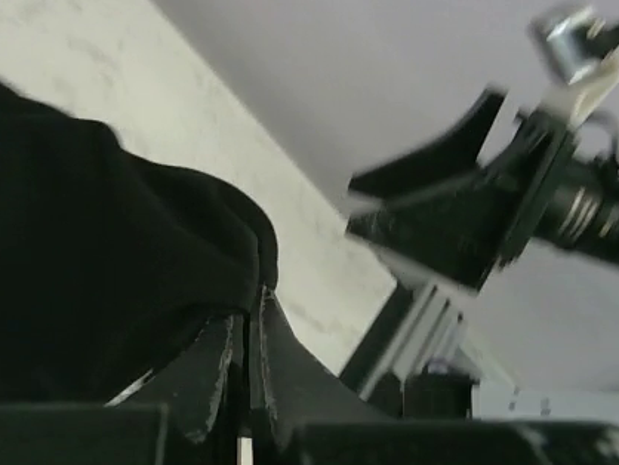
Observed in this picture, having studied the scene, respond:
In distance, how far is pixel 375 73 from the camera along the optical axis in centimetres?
80.9

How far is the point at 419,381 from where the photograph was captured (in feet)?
2.058

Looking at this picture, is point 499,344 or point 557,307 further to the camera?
point 499,344

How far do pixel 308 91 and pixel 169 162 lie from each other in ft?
0.870

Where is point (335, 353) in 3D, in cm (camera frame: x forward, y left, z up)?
(72.8, -3.1, -14.9)

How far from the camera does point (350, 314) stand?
2.547ft

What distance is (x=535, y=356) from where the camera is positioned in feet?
2.978

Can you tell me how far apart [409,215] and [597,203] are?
10.5 centimetres

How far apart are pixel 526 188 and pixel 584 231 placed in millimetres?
53

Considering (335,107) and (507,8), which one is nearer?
(507,8)

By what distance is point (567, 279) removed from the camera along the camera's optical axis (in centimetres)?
82.8

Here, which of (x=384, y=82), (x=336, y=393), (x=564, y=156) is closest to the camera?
(x=336, y=393)

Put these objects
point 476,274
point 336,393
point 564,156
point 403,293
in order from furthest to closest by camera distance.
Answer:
point 403,293
point 476,274
point 564,156
point 336,393

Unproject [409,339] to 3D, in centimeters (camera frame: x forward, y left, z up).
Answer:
(82.6, -13.7, -14.9)

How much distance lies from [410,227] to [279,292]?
1.298 ft

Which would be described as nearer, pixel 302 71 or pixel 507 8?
pixel 507 8

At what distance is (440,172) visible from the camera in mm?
416

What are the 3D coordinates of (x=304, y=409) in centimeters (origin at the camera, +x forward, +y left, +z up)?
(7.7, 0.1, -2.3)

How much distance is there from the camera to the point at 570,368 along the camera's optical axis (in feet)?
2.916

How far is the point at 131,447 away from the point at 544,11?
756mm

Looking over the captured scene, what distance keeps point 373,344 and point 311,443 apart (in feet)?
2.492

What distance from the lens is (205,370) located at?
0.297 feet

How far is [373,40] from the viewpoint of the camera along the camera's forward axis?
78.9 cm
